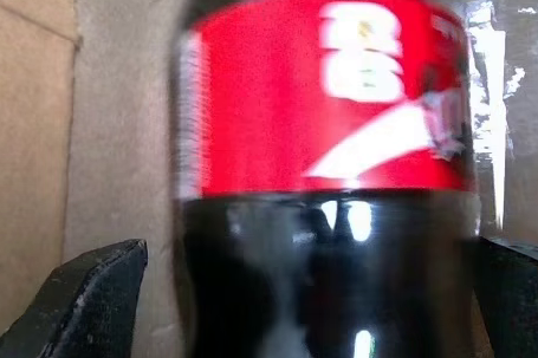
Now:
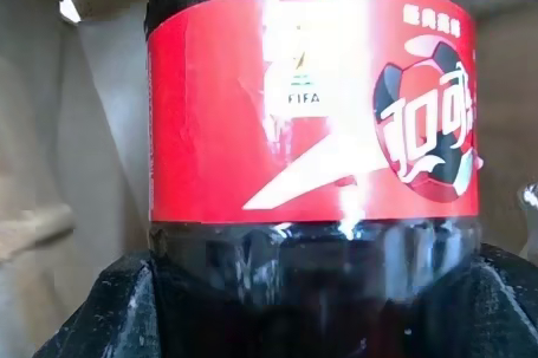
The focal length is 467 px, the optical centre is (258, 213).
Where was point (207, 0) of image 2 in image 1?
moved
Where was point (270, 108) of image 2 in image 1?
moved
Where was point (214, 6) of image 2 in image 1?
moved
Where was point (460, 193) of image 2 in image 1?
moved
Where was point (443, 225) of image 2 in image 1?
moved
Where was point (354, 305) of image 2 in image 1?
moved
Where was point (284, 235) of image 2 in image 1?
moved
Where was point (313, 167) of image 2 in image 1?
moved
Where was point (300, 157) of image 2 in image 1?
moved
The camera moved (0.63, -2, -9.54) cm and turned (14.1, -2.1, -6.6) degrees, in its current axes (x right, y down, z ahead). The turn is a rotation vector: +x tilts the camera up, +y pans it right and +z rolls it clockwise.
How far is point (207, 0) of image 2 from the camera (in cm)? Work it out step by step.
Same point in image 1: it moved, so can't triangulate
Depth ≈ 7.3 cm
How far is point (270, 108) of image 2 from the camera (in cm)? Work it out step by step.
Same point in image 1: it moved, so can't triangulate
Depth ≈ 6.8 cm
